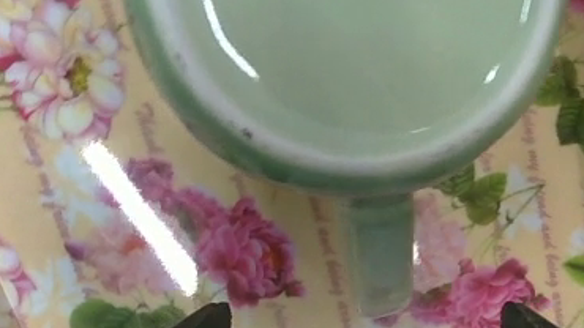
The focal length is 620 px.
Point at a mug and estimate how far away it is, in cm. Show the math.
Location: (346, 10)
Opposite edges: (155, 82), (537, 82)
Apparent span = 537 - 155 = 382 px
True span ≈ 6.7 cm
Distance = focal length · true span / apparent span = 620 · 6.7 / 382 = 10.9 cm
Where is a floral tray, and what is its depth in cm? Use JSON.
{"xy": [48, 183], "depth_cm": 18.7}
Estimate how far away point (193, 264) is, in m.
0.199
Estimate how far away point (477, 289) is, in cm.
21.6
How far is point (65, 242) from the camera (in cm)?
19.2
